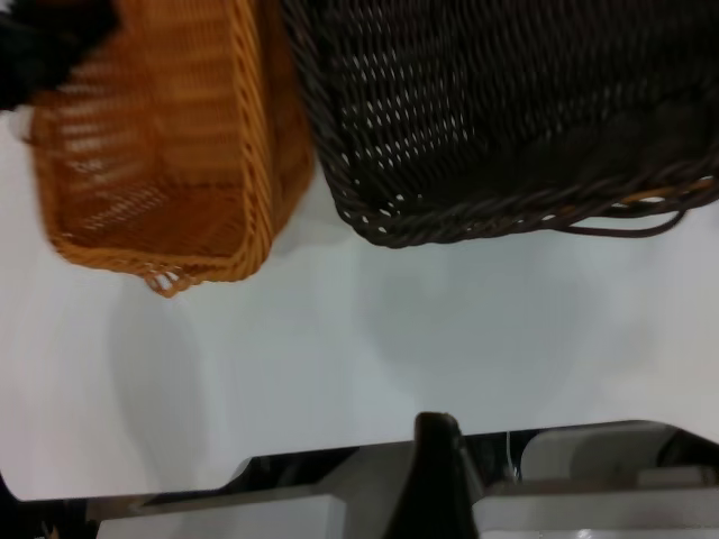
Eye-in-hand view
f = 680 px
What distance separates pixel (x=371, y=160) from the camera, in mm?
About 366 millimetres
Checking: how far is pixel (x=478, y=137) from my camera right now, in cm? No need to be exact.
About 38 centimetres
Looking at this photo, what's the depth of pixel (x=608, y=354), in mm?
About 362 millimetres
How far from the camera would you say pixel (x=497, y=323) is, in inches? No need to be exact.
About 16 inches
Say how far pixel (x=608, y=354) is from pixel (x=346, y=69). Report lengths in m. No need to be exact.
About 0.20 metres
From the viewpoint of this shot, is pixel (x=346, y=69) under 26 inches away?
Yes
